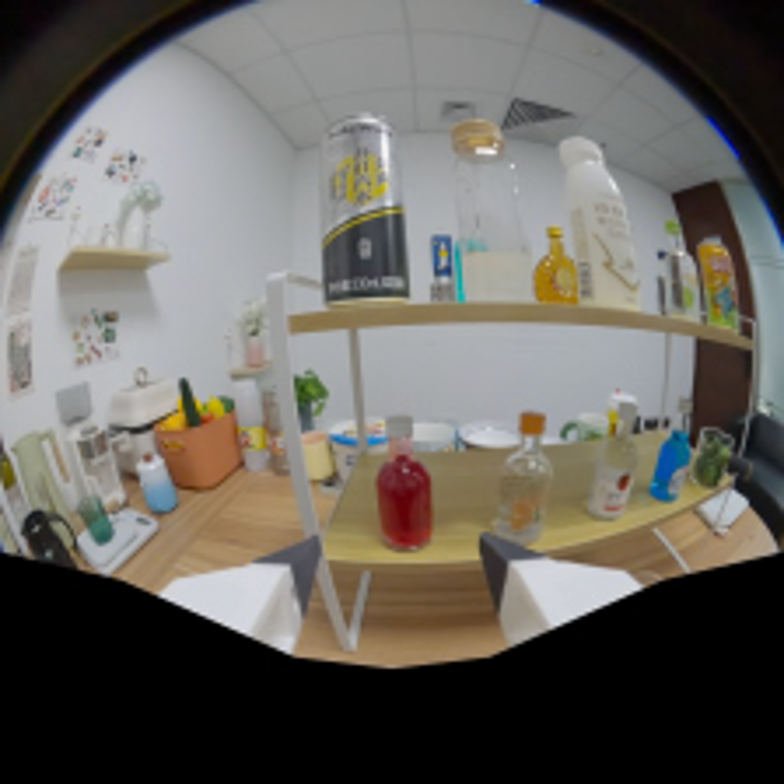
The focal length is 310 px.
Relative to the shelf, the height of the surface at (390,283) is 184 millimeters.
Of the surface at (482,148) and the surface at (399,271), the surface at (482,148) is higher.
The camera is 161 millimeters above the shelf.
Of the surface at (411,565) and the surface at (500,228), the surface at (500,228) is higher.
